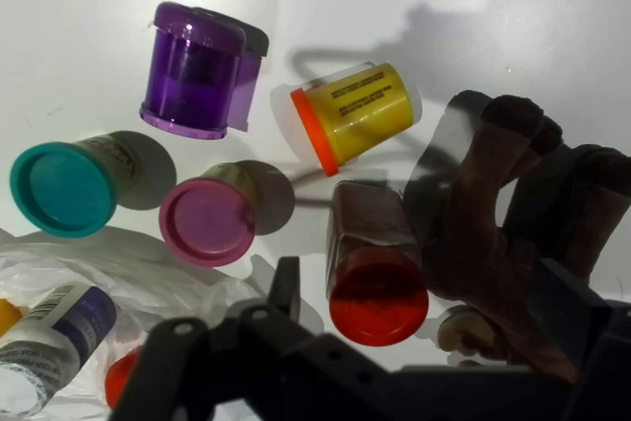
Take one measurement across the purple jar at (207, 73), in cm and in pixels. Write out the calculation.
Actual size ≈ 5.9 cm
Edge pixels: (151, 65), (255, 81)
Size in the image = √((255 − 151)² + (81 − 65)²) = 105 px
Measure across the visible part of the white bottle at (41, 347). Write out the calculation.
Actual size ≈ 4.4 cm
Edge pixels: (18, 322), (72, 379)
Size in the image = √((72 − 18)² + (379 − 322)²) = 79 px
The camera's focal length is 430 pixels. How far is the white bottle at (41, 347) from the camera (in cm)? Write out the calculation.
Distance = focal length × actual size ÷ size in the image = 430 × 4.4 ÷ 79 = 23.9 cm
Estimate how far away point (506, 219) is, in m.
0.29
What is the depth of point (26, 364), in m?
0.23
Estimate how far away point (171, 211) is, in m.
0.23
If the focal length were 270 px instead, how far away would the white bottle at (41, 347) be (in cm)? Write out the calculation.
Distance = focal length × actual size ÷ size in the image = 270 × 4.4 ÷ 79 = 15.0 cm
